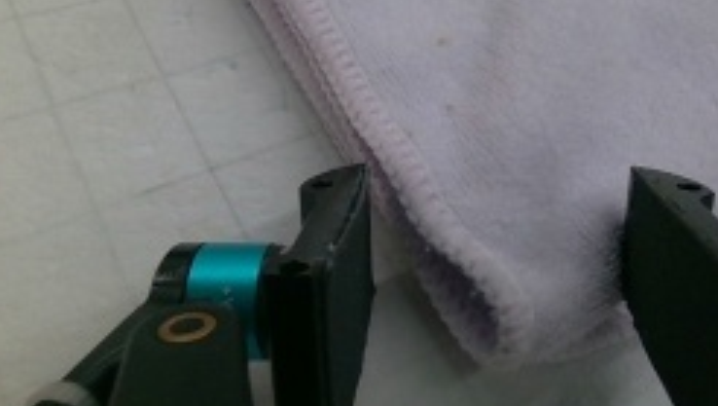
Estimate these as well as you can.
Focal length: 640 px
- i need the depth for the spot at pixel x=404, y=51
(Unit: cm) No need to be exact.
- 12 cm.
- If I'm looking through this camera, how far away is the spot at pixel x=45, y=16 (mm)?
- 132 mm.
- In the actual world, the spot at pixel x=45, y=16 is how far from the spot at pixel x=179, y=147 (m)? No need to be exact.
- 0.04 m.
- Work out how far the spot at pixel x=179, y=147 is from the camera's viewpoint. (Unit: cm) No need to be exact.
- 12 cm.
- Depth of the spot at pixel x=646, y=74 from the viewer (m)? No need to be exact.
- 0.13 m.
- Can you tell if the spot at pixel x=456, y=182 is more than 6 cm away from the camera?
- Yes.
